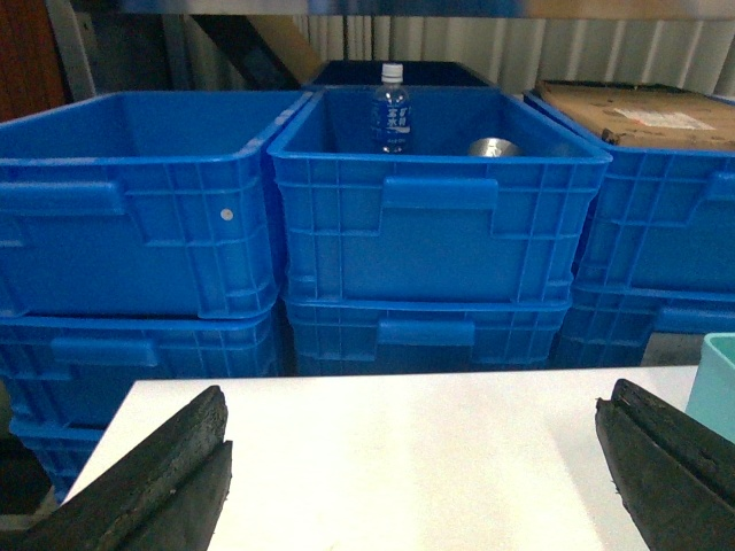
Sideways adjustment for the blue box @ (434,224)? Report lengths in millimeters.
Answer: Right: 48 millimetres.
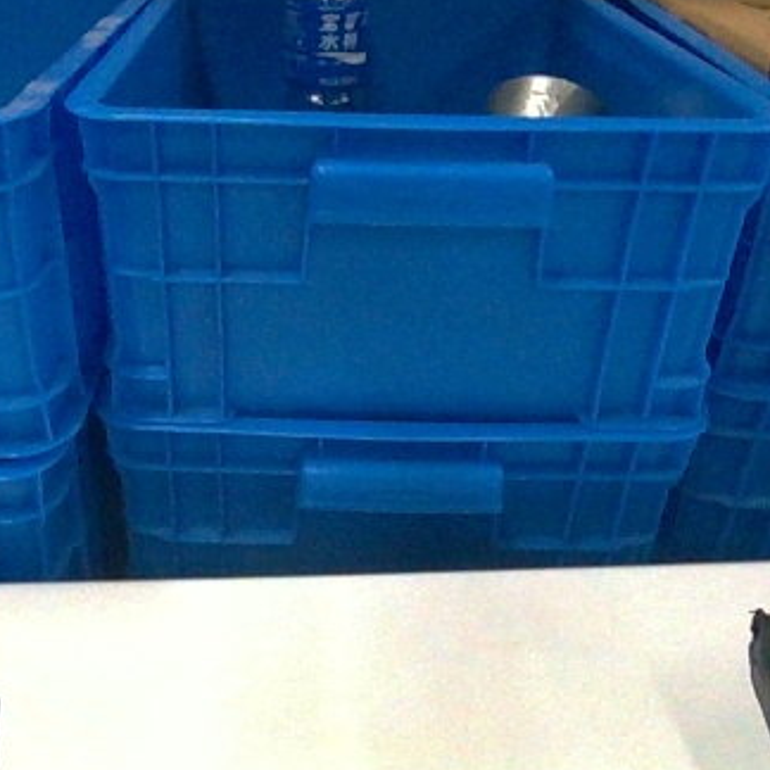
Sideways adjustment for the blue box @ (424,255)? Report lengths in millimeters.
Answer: Right: 50 millimetres.
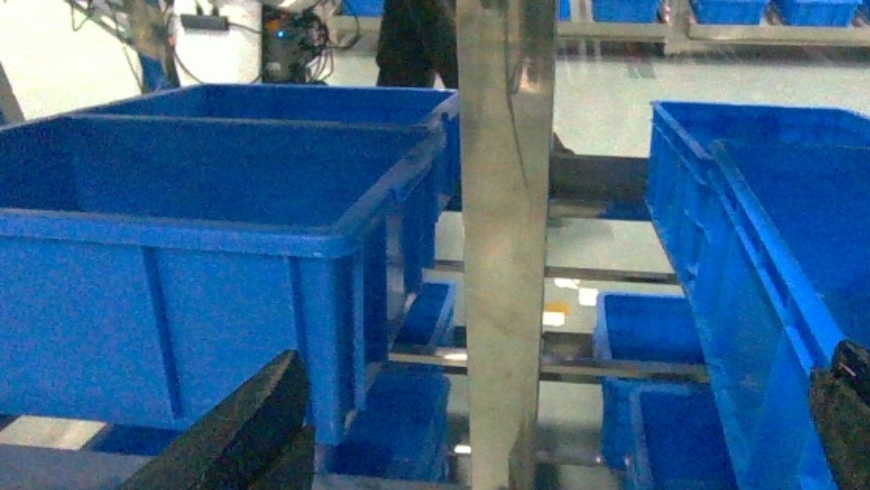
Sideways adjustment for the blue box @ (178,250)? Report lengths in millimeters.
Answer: Left: 223 millimetres.
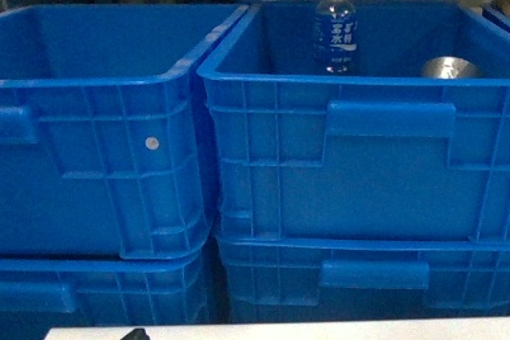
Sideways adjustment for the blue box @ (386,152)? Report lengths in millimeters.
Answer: Right: 51 millimetres.
